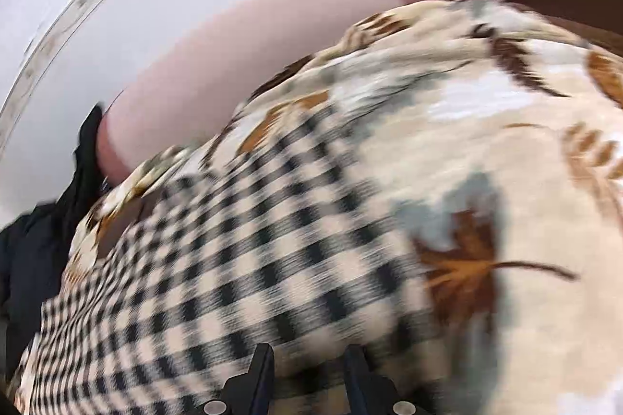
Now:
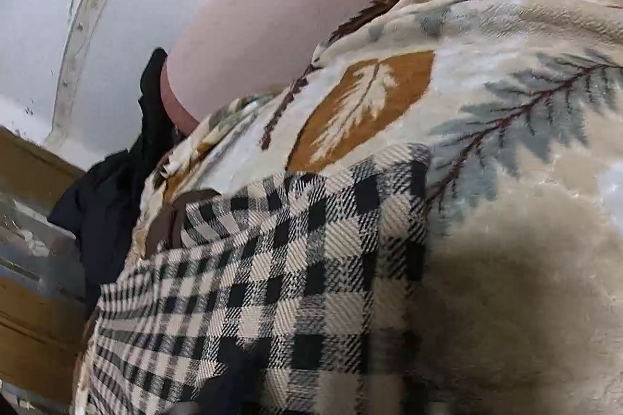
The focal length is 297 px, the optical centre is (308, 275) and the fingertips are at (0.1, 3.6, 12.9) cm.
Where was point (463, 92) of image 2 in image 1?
[347, 105]
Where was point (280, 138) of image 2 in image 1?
[220, 160]
